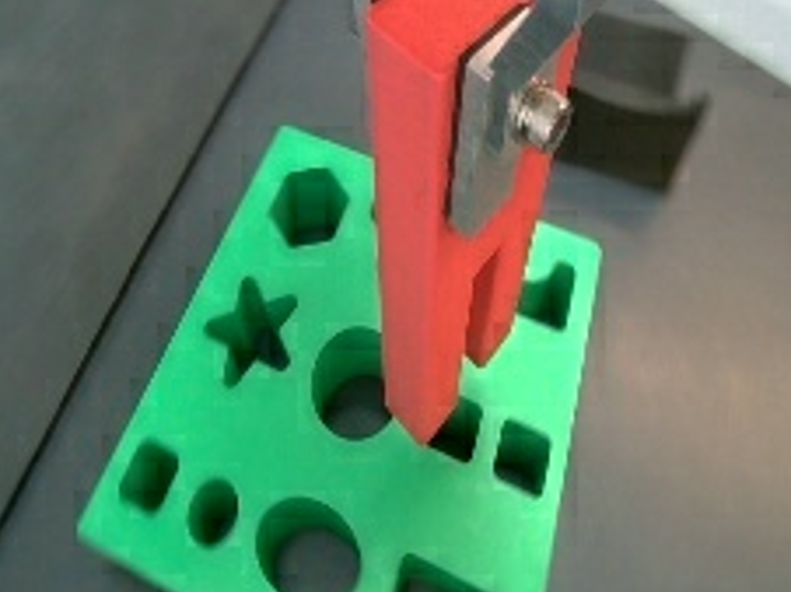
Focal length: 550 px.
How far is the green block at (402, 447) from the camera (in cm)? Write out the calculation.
True span ≈ 22.7 cm
Edges: (165, 357), (558, 506)
Span in the image = √((558 − 165)² + (506 − 357)²) = 420 px
Distance = focal length × true span / span in the image = 550 × 22.7 / 420 = 29.7 cm
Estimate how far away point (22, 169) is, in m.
0.349
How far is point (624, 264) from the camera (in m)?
0.400
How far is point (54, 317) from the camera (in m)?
0.356
